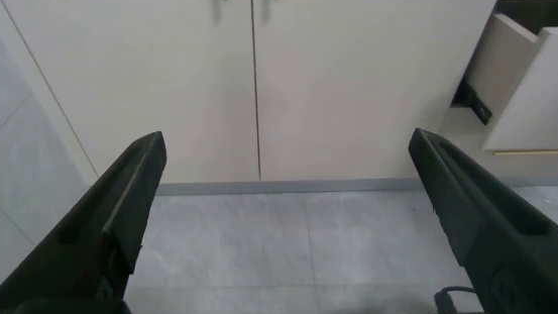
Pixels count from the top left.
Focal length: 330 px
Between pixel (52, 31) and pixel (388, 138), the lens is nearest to pixel (52, 31).
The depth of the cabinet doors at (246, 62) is 63.2 cm.
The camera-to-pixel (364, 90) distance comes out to 69.6 cm.
